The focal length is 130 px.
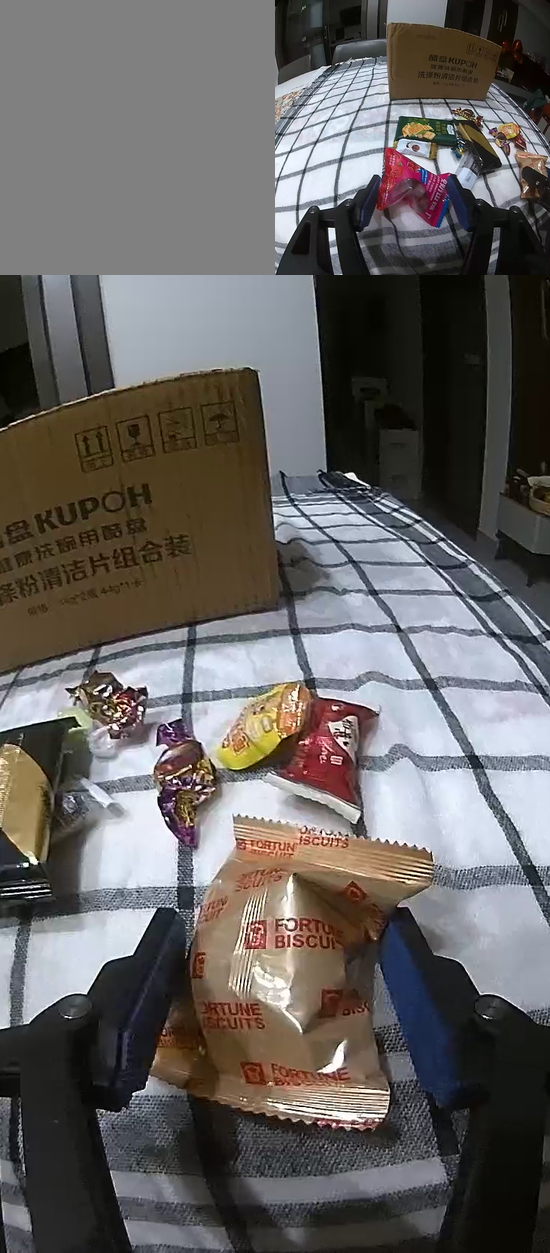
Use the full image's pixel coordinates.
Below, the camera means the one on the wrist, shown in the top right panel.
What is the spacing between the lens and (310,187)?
0.116m

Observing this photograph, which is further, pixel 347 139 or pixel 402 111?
pixel 402 111

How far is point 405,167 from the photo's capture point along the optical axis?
11.0 cm

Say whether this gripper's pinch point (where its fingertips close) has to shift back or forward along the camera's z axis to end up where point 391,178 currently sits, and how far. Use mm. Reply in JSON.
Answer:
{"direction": "back", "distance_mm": 22}

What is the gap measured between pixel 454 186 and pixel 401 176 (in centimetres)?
4.5

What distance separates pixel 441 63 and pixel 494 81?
2.304 meters

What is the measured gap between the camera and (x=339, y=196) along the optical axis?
116mm

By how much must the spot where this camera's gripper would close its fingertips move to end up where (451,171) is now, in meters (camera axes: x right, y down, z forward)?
(0.046, 0.000, 0.020)

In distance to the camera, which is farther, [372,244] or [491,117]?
[491,117]

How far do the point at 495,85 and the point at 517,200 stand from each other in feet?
1.470

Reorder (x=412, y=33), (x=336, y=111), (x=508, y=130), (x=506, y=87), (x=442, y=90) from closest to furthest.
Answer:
(x=412, y=33)
(x=508, y=130)
(x=336, y=111)
(x=442, y=90)
(x=506, y=87)

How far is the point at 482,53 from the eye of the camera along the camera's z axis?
0.627 ft

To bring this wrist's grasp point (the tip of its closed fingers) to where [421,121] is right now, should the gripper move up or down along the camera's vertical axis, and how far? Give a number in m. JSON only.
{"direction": "up", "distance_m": 0.066}

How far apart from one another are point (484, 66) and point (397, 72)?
0.179 metres

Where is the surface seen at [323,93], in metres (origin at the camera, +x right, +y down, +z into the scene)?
(-0.246, -0.124, 0.282)

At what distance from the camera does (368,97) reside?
0.856 ft

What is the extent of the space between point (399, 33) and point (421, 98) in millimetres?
140

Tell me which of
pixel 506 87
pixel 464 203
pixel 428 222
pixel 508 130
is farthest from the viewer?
pixel 506 87

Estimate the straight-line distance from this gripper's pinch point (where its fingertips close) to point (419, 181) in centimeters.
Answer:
2.3

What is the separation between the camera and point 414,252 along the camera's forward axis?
83mm

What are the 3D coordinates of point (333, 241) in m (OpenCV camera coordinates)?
(-0.080, 0.101, 0.080)

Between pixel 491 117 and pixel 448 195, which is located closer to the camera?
pixel 448 195

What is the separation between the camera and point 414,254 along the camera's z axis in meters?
0.082

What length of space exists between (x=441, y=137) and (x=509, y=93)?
2859 mm

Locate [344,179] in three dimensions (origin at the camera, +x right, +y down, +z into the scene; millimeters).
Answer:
(-80, 48, 132)

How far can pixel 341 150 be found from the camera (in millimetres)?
160

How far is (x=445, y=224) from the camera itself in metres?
0.103
